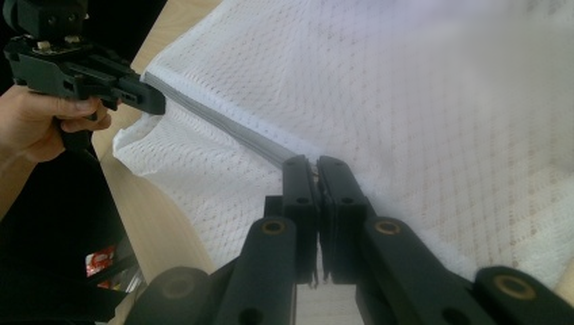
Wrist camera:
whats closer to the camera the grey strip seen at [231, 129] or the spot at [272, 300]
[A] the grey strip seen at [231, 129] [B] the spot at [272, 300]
B
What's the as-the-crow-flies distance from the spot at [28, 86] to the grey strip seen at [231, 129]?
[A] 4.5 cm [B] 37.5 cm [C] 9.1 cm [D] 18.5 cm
D
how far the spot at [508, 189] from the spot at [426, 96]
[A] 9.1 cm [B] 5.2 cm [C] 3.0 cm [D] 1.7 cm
B
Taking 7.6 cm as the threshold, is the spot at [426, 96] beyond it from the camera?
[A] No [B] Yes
B
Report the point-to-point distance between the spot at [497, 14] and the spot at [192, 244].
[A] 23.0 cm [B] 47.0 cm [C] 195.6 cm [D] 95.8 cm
A
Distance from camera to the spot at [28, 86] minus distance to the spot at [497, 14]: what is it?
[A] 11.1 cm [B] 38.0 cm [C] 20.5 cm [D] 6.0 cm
A
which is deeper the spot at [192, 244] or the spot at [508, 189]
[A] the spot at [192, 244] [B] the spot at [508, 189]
A
